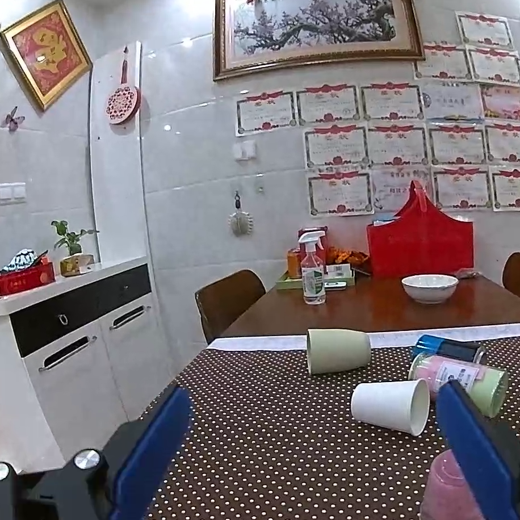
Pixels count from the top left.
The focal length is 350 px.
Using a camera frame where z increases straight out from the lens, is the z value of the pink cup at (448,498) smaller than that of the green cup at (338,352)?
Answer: Yes
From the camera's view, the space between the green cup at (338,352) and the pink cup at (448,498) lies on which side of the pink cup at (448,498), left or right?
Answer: Left
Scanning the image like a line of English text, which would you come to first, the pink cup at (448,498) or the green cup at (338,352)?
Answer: The green cup
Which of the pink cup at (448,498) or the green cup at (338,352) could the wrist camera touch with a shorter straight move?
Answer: The pink cup
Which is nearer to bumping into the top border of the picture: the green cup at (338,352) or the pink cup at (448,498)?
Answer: The green cup
